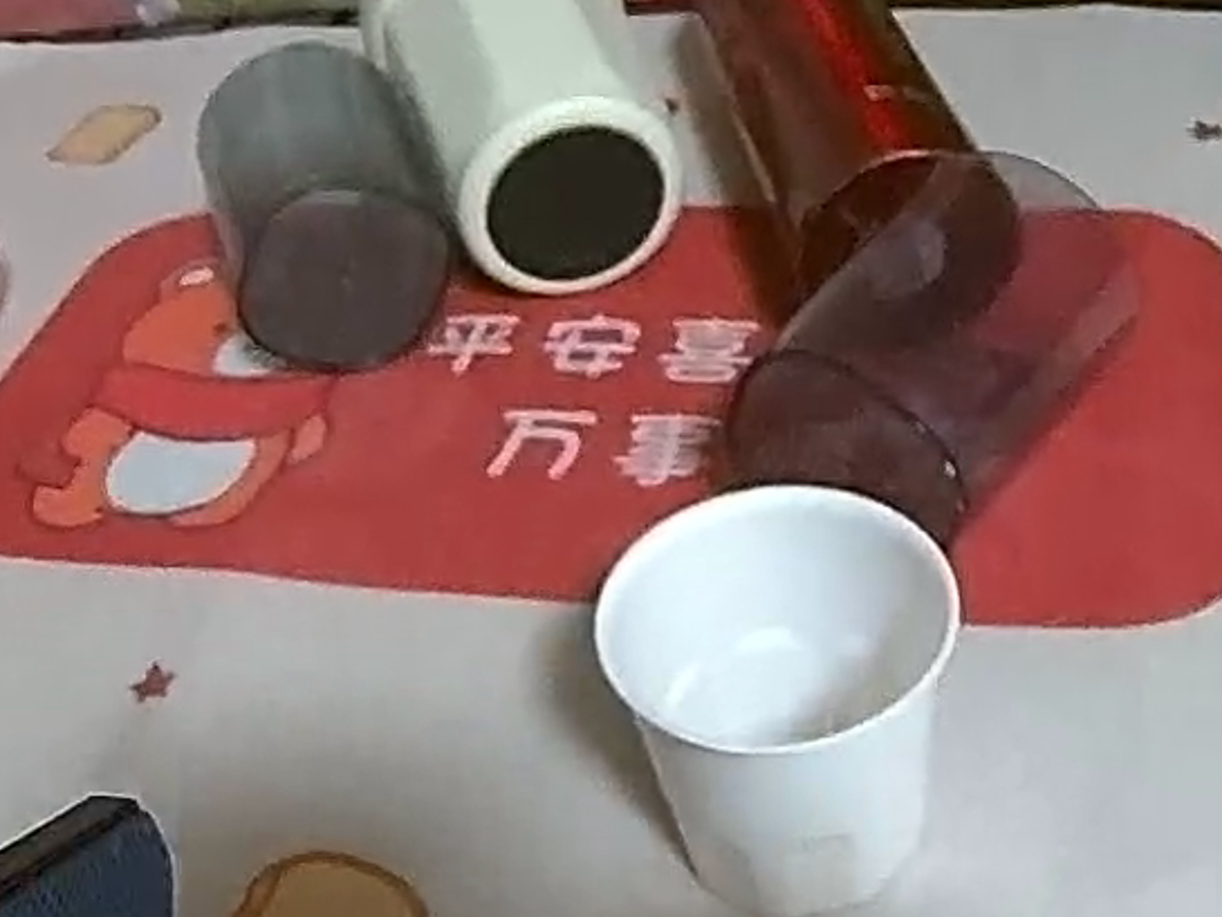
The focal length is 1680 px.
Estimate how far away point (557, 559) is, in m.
0.409
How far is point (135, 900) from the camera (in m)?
0.119
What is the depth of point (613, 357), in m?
0.474
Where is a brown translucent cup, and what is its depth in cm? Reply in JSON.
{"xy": [971, 317], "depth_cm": 37.8}
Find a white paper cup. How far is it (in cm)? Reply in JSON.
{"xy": [772, 642], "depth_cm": 32.5}
